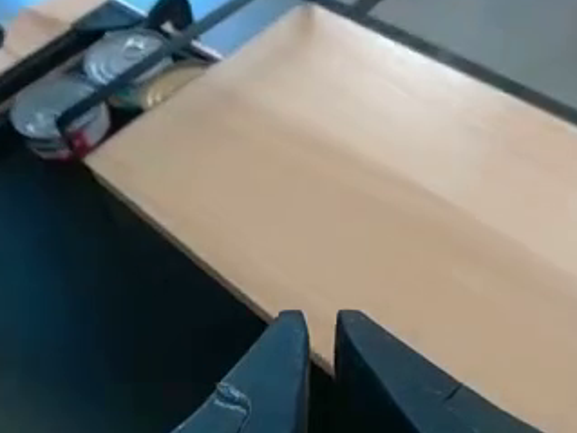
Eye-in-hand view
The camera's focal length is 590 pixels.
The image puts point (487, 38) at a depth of 1.942 meters.
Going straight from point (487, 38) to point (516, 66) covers 0.154 meters.
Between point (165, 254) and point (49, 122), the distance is 0.182 meters.
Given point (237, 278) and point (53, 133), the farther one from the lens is point (53, 133).
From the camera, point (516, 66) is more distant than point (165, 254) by 1.370 meters.
